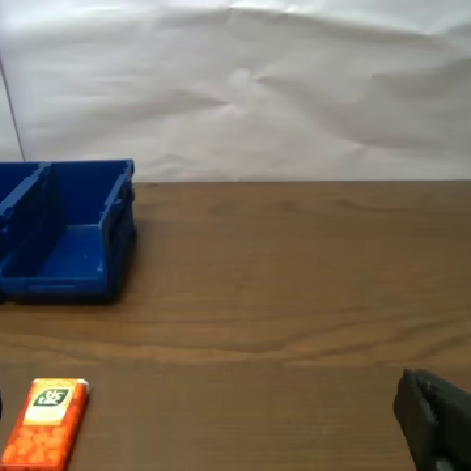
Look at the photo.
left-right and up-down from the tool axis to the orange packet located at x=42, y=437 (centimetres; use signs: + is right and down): -9.8, 15.3
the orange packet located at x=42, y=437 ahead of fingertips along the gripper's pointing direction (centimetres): 9.4
